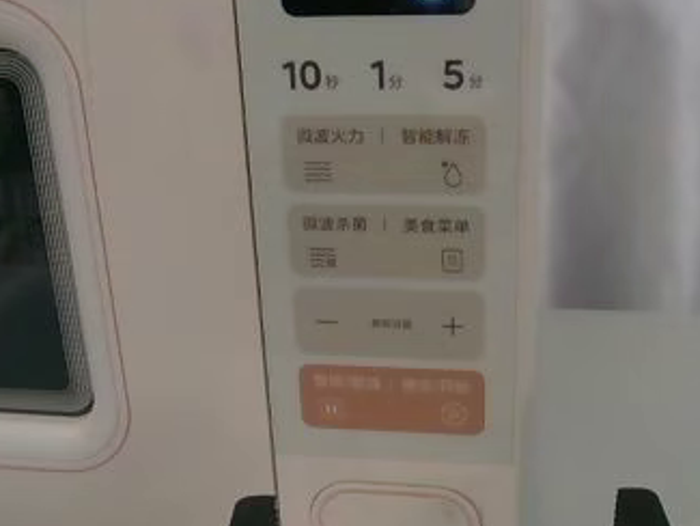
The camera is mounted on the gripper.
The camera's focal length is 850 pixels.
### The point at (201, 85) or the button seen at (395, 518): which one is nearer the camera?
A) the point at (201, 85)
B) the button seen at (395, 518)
A)

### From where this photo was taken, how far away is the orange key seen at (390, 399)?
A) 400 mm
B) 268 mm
B)

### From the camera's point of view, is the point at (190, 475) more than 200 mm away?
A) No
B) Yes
B)

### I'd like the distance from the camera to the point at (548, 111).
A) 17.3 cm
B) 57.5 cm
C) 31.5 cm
B)

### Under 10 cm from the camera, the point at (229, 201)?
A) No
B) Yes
A)

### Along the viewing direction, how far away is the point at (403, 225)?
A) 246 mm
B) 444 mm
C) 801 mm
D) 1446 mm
A)

